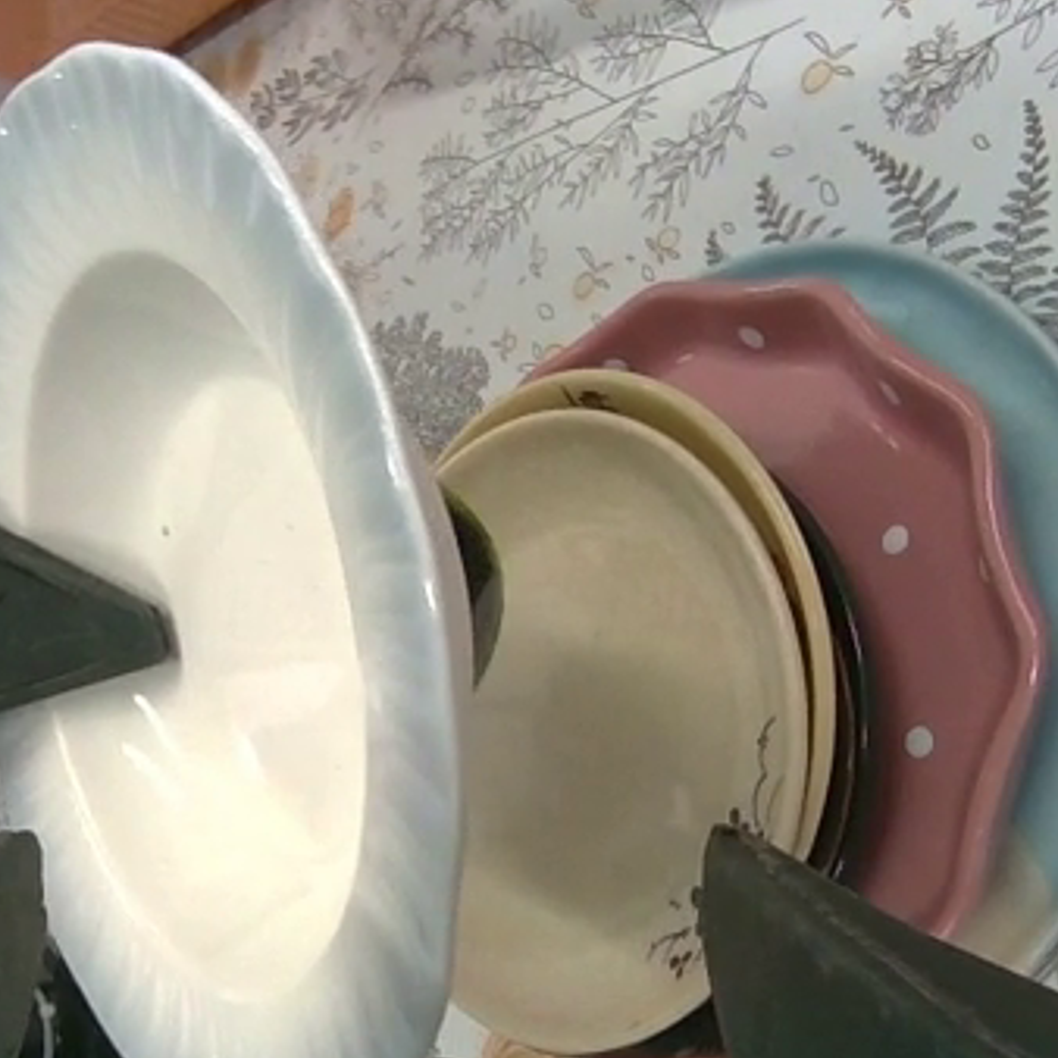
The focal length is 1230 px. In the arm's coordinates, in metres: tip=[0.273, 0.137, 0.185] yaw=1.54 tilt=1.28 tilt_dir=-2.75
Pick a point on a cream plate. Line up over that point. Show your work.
Cream plate: pixel (643, 693)
Going straight down, the gripper lands at: (382, 858)
Offset right in the picture: about -0.069 m, ignoring height (the point only appears right of the landing spot because of the viewpoint)
Offset up in the picture: about 0.047 m
Picture right, in the arm's axes = (cos(yaw), sin(yaw)) = (cos(1.54), sin(1.54)) = (0.031, 1.000)
Picture up, in the arm's axes = (-sin(yaw), cos(yaw)) = (-1.000, 0.031)
Move = offset right * picture right + offset up * picture up = -0.069 * (0.031, 1.000) + 0.047 * (-1.000, 0.031) = (-0.049, -0.068) m
Goal = tip + move = (0.273, 0.137) + (-0.049, -0.068) = (0.224, 0.069) m
Length of the move = sqrt((-0.049)^2 + (-0.068)^2) = 0.084 m
Lined up to begin with (within 0.02 m)? 0.084 >= 0.02, so no
